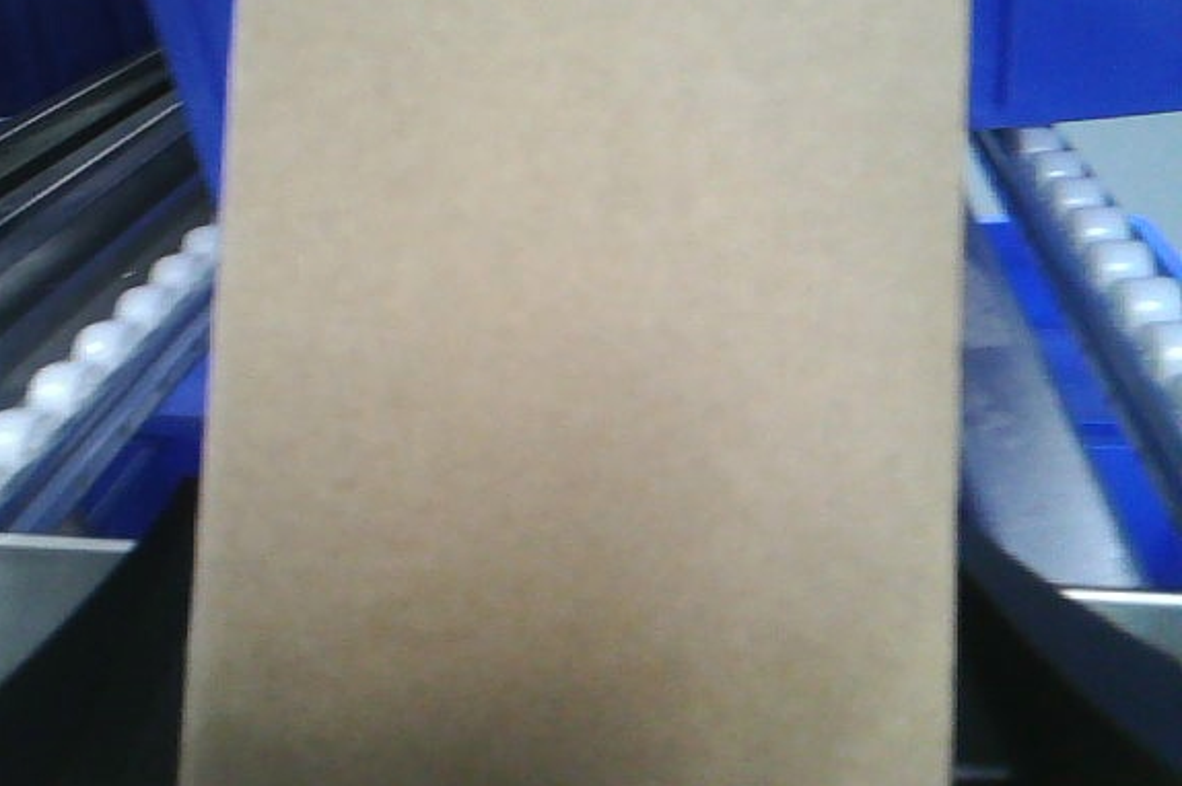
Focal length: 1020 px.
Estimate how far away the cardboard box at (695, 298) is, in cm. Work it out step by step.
Actual size ~ 5.8 cm
Endpoints: (219, 288), (961, 304)
Apparent size = sqrt((961 - 219)**2 + (304 - 288)**2) = 742 px
Distance from the camera = focal length * actual size / apparent size = 1020 * 5.8 / 742 = 8.0 cm
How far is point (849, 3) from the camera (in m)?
0.079
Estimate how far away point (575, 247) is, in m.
0.079
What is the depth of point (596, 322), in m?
0.079
